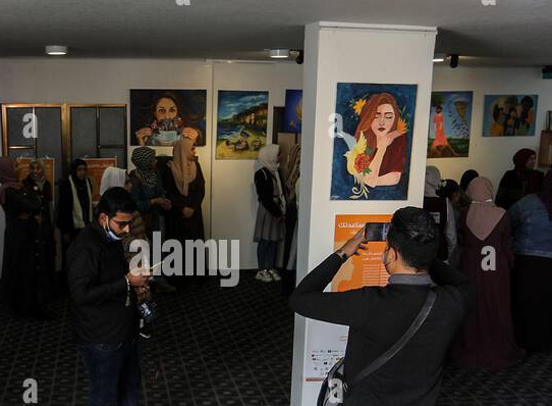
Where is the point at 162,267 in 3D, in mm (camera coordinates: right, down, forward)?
(-1683, 956, 10920)

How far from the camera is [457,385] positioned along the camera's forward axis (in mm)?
7305

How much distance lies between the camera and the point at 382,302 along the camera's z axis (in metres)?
3.22

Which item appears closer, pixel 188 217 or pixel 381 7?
pixel 381 7

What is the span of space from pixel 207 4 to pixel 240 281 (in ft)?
21.9

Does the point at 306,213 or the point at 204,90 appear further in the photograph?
the point at 204,90

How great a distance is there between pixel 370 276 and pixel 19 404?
318 cm

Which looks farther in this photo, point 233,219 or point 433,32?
point 233,219

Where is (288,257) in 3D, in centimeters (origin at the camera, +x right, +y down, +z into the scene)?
(15, 77, 1048)

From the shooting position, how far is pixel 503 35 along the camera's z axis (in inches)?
265

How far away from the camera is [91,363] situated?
492 cm

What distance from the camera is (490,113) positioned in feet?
43.7

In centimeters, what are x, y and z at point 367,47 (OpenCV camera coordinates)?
(63, -109, 574)

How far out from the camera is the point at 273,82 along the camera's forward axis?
1147 centimetres

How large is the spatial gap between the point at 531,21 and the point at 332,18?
143 cm

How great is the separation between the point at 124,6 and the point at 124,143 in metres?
6.03

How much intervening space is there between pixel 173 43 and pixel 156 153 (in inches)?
126

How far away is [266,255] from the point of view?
11.0m

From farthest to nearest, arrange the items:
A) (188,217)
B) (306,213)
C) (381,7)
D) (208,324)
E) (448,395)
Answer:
(188,217), (208,324), (448,395), (306,213), (381,7)

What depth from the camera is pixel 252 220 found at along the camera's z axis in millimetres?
11730

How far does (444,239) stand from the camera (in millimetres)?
8172

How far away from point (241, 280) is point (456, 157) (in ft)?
14.8

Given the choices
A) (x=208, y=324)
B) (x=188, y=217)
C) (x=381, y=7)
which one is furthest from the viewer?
(x=188, y=217)
